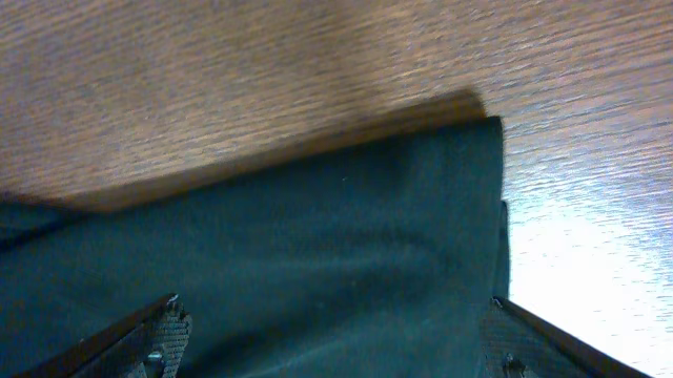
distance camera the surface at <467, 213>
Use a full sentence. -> From the lens, the surface at <467, 213> is about 0.141 m away.
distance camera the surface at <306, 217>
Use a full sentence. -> From the lens, the surface at <306, 217> is about 0.153 m away.
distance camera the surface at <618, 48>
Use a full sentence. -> From the lens, the surface at <618, 48> is about 0.117 m away.
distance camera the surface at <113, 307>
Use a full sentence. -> From the lens, the surface at <113, 307> is about 0.190 m away.
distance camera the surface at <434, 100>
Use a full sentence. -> From the lens, the surface at <434, 100> is about 0.132 m away.
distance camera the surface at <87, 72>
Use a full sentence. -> From the lens, the surface at <87, 72> is about 0.151 m away.
